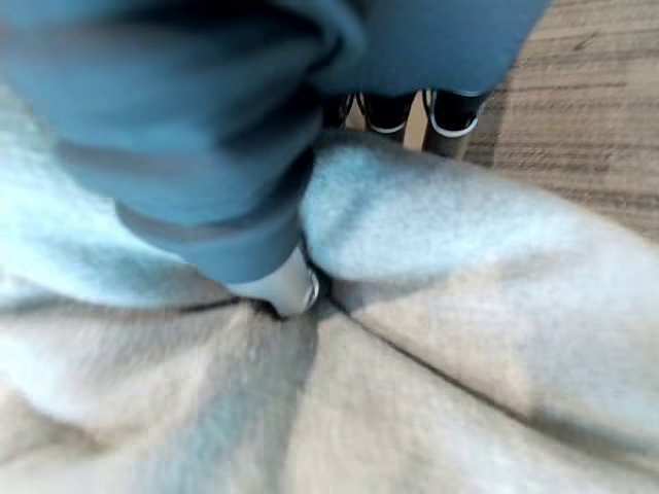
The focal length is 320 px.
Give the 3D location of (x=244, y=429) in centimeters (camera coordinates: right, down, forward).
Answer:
(-1.8, 4.2, 8.2)

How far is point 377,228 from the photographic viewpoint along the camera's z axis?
0.07 metres

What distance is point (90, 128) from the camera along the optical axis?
46mm

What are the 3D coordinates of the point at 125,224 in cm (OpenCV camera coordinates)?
(-3.6, -0.7, 6.3)

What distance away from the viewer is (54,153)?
59 mm

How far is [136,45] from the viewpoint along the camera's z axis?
38 mm

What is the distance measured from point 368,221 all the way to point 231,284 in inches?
1.33

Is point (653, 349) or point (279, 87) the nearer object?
point (279, 87)

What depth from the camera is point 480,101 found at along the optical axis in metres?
0.09

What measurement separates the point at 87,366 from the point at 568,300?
113 mm

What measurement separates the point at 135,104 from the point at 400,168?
53mm

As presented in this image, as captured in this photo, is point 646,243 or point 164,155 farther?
point 646,243

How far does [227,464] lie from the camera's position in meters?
0.08

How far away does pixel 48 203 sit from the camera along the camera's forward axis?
6.4 centimetres

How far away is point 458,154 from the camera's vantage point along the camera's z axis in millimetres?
118

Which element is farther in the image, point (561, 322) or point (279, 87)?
point (561, 322)

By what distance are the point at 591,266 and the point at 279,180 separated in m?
0.07
